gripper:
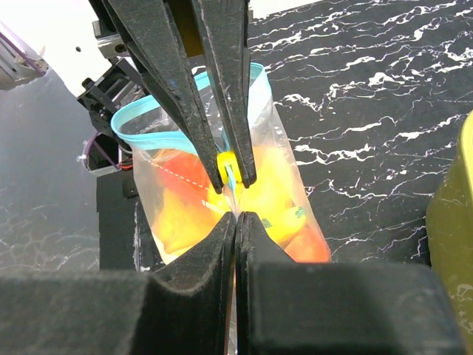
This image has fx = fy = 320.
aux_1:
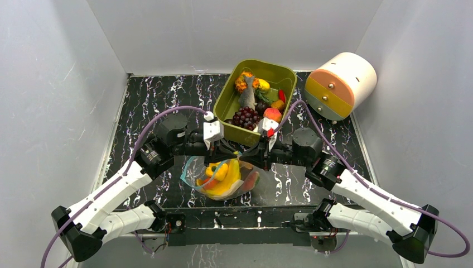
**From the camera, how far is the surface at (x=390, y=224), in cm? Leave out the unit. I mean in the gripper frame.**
39.7

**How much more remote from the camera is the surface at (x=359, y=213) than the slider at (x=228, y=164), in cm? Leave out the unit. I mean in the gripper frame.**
28.0

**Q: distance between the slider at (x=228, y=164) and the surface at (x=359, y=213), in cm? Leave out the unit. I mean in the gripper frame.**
33.0

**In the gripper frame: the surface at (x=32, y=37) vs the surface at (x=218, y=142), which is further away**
surface at (x=32, y=37)

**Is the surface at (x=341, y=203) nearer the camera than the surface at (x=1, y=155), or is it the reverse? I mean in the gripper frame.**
surface at (x=341, y=203)

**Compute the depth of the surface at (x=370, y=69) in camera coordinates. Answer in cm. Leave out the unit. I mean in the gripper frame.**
54.2

